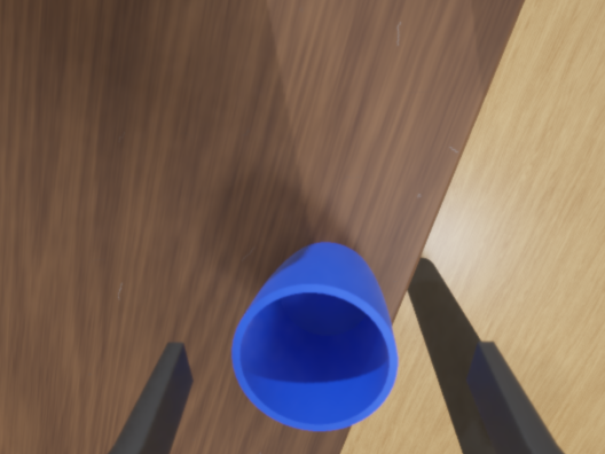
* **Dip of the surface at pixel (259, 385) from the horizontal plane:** 90 degrees
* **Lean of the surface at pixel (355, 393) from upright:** 1 degree
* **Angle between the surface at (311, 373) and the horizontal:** 87 degrees
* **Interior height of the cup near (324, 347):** 67mm
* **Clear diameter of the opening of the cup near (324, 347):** 57mm
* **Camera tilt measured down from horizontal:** 75 degrees
